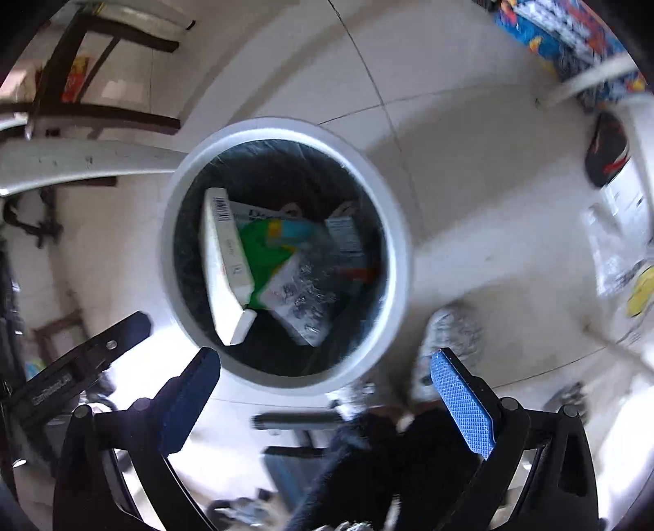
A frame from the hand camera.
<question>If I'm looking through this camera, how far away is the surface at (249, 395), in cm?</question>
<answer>around 57.6cm</answer>
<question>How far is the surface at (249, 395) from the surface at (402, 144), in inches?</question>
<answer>around 25.4in</answer>
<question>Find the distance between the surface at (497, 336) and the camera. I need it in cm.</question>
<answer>around 38.2cm</answer>
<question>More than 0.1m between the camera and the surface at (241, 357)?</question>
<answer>yes</answer>
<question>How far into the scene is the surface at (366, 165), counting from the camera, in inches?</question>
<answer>around 5.3in</answer>
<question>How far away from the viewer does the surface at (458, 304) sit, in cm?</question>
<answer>around 39.2cm</answer>
